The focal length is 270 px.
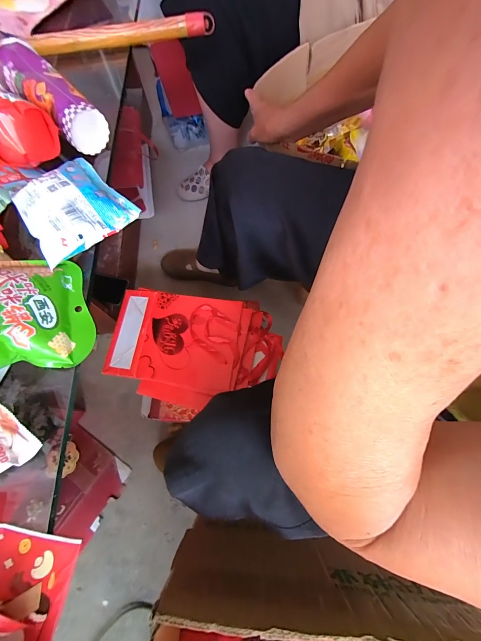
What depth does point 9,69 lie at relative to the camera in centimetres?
35.9

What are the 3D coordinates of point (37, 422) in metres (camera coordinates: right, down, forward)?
(-0.374, 0.189, 0.483)

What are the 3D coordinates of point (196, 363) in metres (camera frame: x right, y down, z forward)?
(-0.088, 0.086, 0.532)

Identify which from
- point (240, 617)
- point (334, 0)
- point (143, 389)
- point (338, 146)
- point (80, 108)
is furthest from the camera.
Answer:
point (338, 146)

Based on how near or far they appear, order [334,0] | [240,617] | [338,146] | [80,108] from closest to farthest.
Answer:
[240,617]
[80,108]
[334,0]
[338,146]

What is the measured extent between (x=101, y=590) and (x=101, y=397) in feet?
1.386

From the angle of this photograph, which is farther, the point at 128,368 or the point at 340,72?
the point at 128,368

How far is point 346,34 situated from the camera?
1.881 feet

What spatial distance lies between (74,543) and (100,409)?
0.532 meters

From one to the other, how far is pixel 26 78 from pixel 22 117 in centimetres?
11.4

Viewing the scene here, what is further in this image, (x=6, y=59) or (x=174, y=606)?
(x=6, y=59)

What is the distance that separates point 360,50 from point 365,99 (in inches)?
1.94

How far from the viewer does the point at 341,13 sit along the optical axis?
0.602 meters

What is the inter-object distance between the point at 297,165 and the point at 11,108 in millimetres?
337

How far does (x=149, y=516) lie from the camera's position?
63.1cm

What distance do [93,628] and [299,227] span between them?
901 mm

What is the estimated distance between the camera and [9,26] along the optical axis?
51.1cm

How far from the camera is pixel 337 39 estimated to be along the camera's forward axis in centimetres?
57.5

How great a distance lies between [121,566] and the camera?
1.957 ft

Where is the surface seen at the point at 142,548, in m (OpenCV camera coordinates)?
(-0.227, 0.525, 0.607)

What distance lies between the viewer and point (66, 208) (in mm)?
307

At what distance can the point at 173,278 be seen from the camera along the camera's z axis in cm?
85.8

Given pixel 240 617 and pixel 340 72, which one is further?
pixel 340 72
